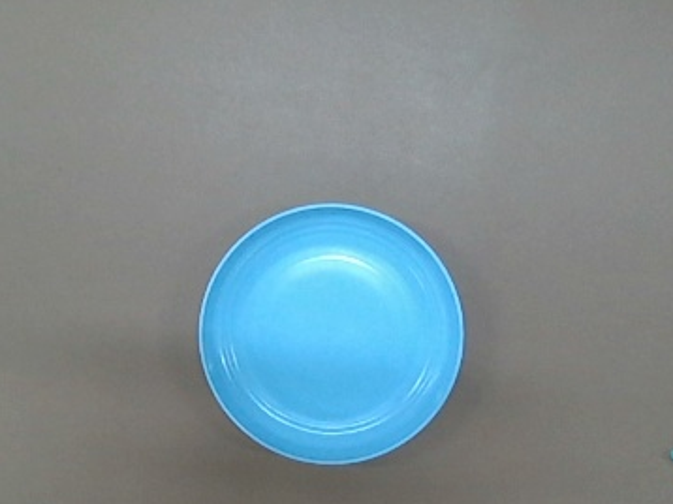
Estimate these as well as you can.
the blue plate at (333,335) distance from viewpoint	56 cm
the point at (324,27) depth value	55 cm
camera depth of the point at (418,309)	56 cm
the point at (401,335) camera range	56 cm
